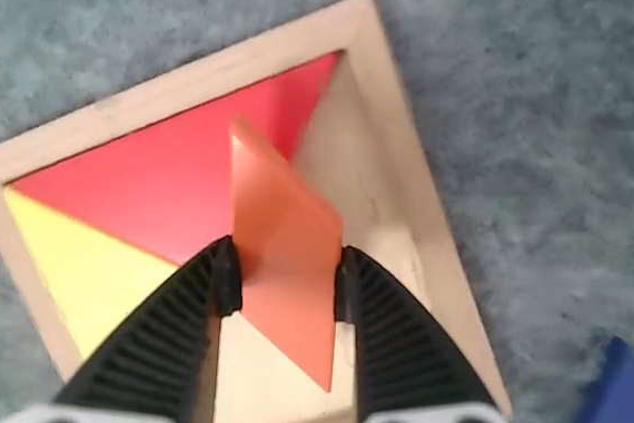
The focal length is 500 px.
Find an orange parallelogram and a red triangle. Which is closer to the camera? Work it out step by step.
Orange parallelogram: at (281, 235), depth ≈ 12.1 cm
Red triangle: at (161, 182), depth ≈ 14.6 cm
Depths: 12.1 < 14.6
Closer to the camera: orange parallelogram
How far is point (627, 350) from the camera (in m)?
0.137
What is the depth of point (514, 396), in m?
0.148
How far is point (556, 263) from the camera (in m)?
0.138
